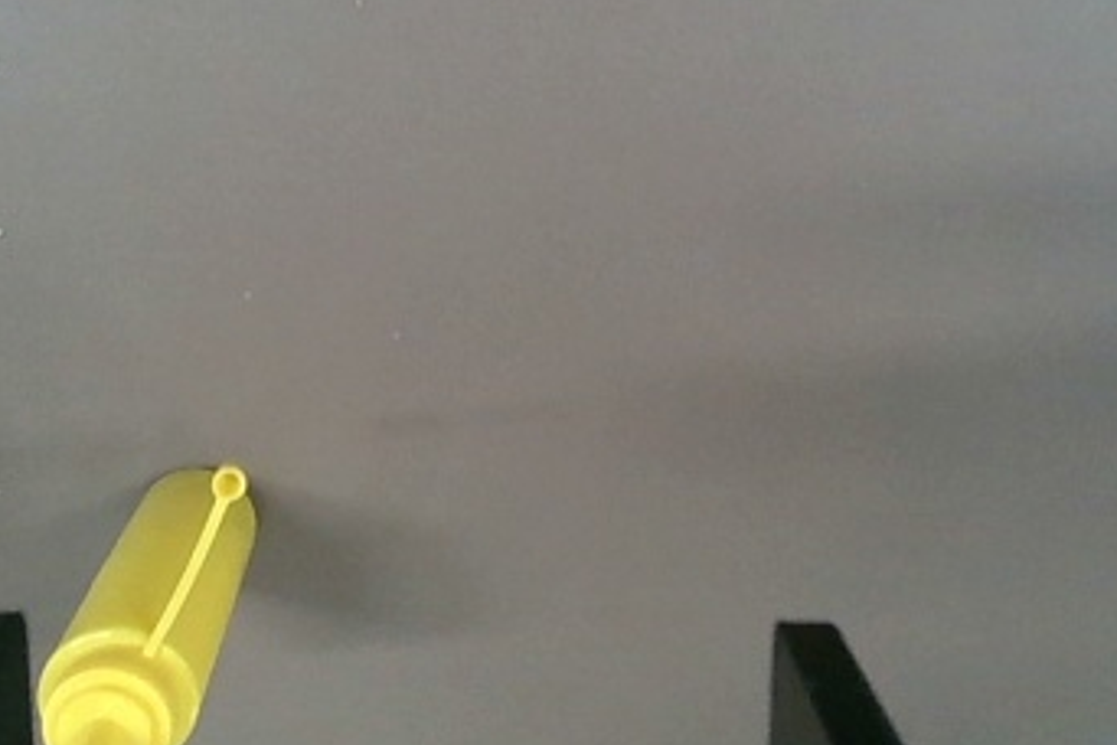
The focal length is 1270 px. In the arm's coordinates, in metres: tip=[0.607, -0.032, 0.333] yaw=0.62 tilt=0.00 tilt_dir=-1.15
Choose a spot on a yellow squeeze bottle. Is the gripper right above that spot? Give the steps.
Yellow squeeze bottle: pixel (122, 681)
Spot straight below the gripper: (463, 239)
Offset right in the image: about -0.096 m
Offset up in the image: about -0.102 m
Image right, in the arm's axes = (cos(yaw), sin(yaw)) = (cos(0.62), sin(0.62)) = (0.814, 0.581)
Image up, in the arm's axes = (-sin(yaw), cos(yaw)) = (-0.581, 0.814)
Move = offset right * image right + offset up * image up = -0.096 * (0.814, 0.581) + (-0.102) * (-0.581, 0.814) = (-0.019, -0.139) m
Goal = tip + move = (0.607, -0.032) + (-0.019, -0.139) = (0.588, -0.171) m
Distance to move = sqrt((-0.019)^2 + (-0.139)^2) = 0.140 m
Lined up (within 0.02 m)? 0.140 >= 0.02, so no
